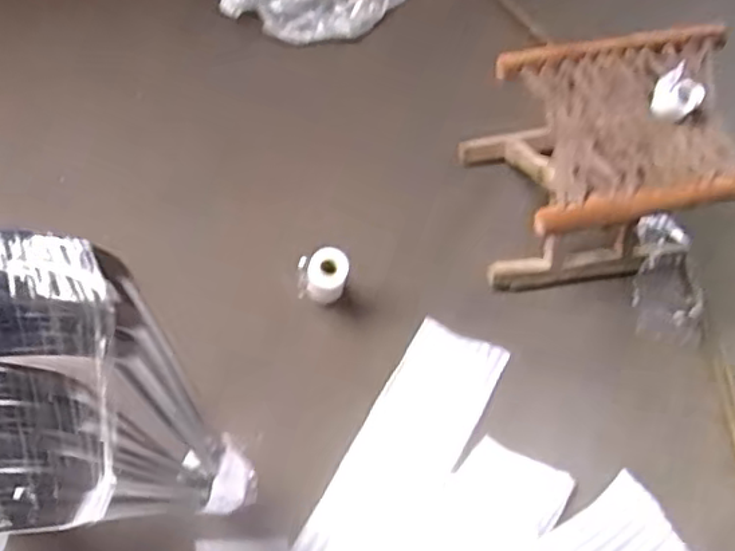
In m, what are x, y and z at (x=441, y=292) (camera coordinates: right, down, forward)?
(0.111, 0.026, 1.155)

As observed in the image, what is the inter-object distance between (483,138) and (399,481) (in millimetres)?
538

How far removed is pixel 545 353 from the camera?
1116mm

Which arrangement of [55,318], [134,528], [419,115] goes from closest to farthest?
1. [55,318]
2. [134,528]
3. [419,115]

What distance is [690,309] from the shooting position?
3.810 feet

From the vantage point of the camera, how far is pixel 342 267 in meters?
1.046

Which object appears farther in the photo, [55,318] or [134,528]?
[134,528]

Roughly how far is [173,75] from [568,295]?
29.05 inches

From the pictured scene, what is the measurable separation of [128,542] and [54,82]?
749 millimetres

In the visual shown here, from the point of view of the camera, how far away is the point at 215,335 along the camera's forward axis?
1.147m

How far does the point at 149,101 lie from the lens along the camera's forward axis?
50.23 inches

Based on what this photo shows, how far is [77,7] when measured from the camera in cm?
130.4

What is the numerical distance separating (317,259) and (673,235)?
0.534 metres

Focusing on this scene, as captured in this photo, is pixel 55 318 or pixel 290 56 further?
pixel 290 56

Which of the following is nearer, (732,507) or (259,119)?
(732,507)

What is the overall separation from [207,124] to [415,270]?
1.412 feet

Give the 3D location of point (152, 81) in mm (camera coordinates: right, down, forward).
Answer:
(-364, -328, 1285)

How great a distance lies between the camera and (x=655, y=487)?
3.497 feet

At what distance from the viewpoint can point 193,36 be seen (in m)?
1.275

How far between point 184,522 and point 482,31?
88.3 centimetres

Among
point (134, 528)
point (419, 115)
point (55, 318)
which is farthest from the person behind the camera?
point (419, 115)

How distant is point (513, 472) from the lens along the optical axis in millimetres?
1063

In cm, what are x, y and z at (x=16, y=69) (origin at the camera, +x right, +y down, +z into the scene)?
(-58.8, -34.6, 126.4)
